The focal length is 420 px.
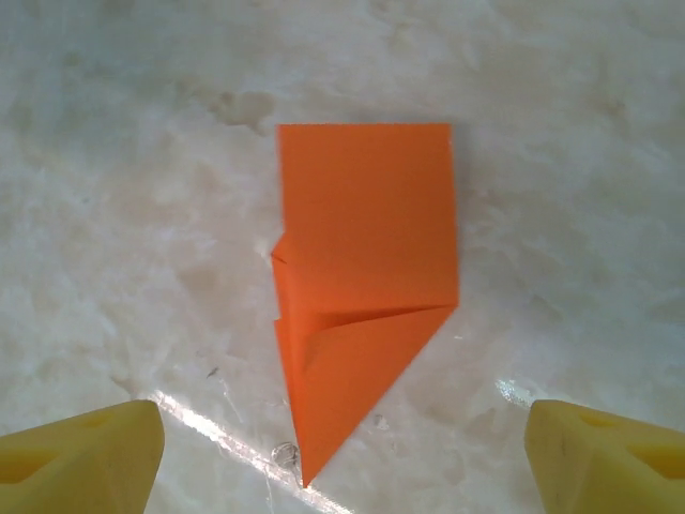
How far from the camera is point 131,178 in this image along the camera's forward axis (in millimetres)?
278

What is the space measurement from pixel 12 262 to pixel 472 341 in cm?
30.5

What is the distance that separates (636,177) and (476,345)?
0.125m

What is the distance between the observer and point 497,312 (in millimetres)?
227

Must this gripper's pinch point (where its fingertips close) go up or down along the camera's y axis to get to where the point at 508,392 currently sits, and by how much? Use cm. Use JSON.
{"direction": "down", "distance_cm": 3.3}

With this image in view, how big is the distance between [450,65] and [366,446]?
22.5 centimetres

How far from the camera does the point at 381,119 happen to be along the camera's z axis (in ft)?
0.831

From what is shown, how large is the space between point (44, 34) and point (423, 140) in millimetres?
298

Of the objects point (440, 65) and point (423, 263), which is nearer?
point (423, 263)

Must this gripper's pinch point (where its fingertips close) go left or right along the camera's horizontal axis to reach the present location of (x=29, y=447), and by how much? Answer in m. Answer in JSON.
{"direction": "left", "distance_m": 0.053}

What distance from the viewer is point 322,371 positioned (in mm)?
207

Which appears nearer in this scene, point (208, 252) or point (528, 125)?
point (528, 125)

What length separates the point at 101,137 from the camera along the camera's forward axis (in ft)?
0.941

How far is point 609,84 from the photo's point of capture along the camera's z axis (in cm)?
23.3

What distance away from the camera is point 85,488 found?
6.7 cm

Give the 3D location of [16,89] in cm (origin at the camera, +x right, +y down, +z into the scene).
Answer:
(-23.9, -12.6, 30.5)

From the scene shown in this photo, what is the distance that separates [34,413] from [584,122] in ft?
1.237

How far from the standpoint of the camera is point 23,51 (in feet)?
1.015

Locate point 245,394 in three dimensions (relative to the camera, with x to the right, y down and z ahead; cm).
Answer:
(-5.7, 7.7, 24.4)

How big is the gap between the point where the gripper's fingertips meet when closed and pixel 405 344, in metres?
0.129

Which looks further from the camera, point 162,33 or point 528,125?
point 162,33

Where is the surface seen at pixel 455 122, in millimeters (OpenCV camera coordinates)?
(66, -81, 245)

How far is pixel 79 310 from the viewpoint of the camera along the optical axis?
271 mm

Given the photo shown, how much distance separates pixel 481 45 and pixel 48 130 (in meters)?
0.297

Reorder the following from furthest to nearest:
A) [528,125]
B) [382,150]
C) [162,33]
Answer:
[162,33] > [528,125] > [382,150]

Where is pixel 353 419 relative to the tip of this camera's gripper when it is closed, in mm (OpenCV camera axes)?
(5, 47, 126)

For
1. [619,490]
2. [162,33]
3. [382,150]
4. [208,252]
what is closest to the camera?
[619,490]
